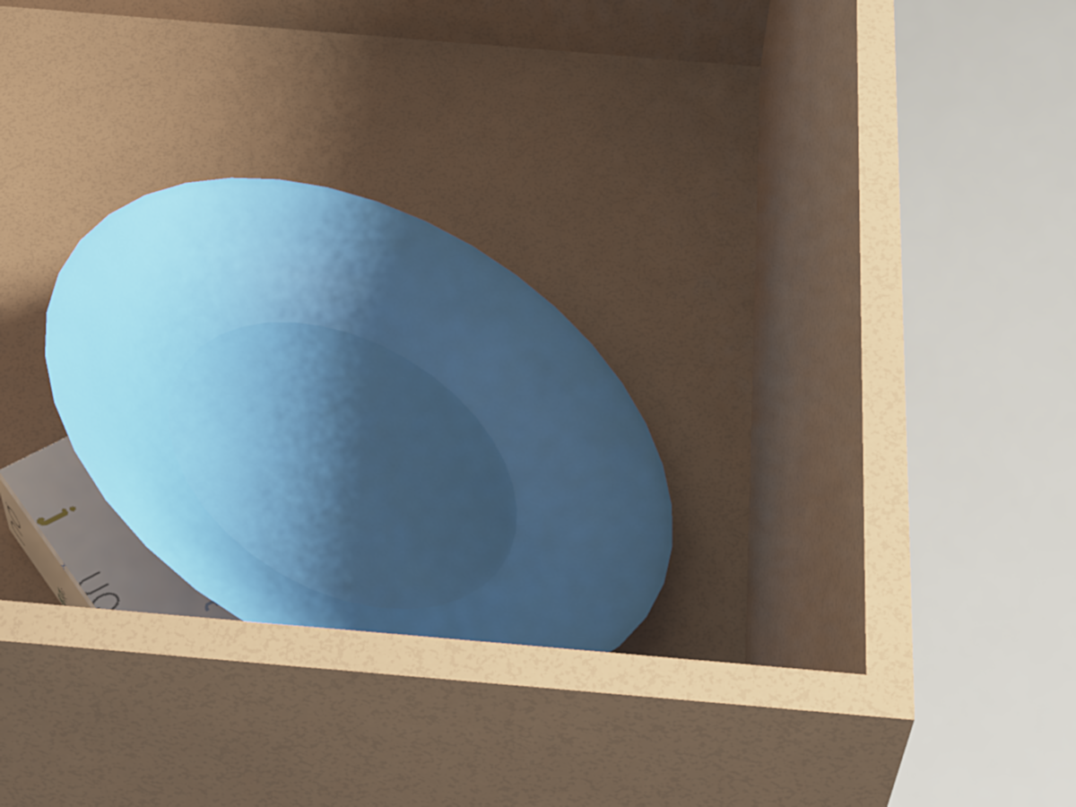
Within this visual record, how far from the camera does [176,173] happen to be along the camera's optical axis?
0.740 metres

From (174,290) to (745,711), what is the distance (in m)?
0.304

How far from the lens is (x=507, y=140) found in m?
0.755

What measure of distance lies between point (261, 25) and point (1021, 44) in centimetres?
130.3

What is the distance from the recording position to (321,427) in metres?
0.628

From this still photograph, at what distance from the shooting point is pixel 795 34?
0.635 metres

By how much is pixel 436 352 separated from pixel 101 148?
15.3cm

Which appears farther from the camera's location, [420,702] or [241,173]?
[241,173]

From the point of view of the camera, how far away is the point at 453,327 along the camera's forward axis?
0.673 m

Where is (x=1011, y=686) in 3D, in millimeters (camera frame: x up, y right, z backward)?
(-193, 324, -1554)

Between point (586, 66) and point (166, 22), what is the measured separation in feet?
0.480

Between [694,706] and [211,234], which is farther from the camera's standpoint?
[211,234]

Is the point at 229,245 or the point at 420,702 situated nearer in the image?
the point at 420,702

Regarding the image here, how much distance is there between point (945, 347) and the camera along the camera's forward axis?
174.6cm

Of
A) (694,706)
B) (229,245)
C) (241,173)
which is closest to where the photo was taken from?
(694,706)

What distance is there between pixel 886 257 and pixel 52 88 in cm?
41.2

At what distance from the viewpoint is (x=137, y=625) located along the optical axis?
372 millimetres

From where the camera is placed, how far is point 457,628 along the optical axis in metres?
0.592

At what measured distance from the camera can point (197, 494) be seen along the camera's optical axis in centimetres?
58.9

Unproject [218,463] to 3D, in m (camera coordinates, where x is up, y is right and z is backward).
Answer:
(-0.016, -0.084, -0.601)

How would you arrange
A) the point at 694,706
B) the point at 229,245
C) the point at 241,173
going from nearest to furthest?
1. the point at 694,706
2. the point at 229,245
3. the point at 241,173

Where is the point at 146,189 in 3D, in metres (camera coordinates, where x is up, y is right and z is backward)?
(0.069, -0.126, -0.734)

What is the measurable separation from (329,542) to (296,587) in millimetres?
22
